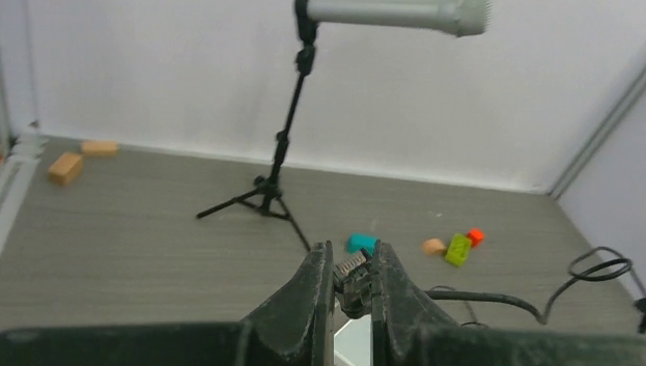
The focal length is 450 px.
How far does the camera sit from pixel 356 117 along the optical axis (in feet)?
2.894

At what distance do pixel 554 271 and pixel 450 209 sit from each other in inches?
9.57

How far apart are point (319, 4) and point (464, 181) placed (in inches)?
24.75

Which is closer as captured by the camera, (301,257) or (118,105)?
(301,257)

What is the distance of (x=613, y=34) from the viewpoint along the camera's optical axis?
86.0 cm

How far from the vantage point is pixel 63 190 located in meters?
0.689

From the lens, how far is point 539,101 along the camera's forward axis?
3.074 feet

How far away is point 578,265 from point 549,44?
1.524ft

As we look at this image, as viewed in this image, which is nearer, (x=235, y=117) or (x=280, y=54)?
(x=280, y=54)

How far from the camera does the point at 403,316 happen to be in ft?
0.271

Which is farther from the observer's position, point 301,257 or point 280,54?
point 280,54

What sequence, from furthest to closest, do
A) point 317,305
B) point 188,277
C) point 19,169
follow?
point 19,169, point 188,277, point 317,305

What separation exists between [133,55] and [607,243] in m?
1.039

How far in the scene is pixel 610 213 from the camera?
0.980 meters

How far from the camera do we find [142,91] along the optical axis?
2.534 ft

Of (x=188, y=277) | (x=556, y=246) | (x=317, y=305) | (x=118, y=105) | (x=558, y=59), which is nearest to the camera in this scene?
(x=317, y=305)

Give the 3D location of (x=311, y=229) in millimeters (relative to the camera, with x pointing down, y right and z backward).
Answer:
(80, -18, -770)

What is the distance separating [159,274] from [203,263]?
6.1cm

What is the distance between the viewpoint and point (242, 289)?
2.087 ft

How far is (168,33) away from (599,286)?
0.940 metres

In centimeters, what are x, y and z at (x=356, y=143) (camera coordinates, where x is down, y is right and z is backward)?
(-8.0, 7.0, -92.1)

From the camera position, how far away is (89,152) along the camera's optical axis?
758 mm

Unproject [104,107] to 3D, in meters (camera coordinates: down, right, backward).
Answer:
(-0.125, -0.363, -0.779)
